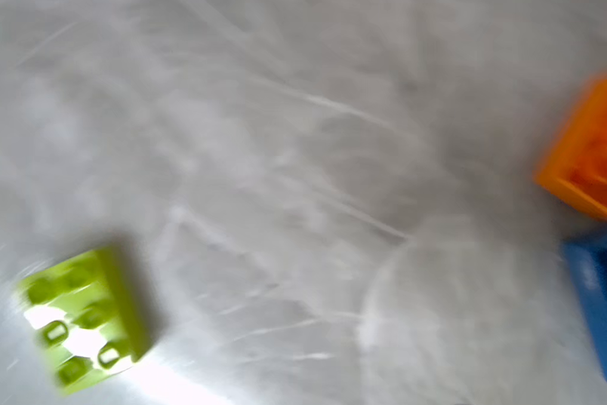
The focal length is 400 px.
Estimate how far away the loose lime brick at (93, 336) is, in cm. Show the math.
Actual size ≈ 4.7 cm
Opposite edges: (62, 262), (111, 376)
Size in the image = sqrt((111 - 62)^2 + (376 - 262)^2) = 124 px
Distance = focal length * actual size / size in the image = 400 * 4.7 / 124 = 15.2 cm
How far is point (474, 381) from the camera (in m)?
0.19
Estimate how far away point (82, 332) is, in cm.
16.0
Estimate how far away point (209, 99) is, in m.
0.18
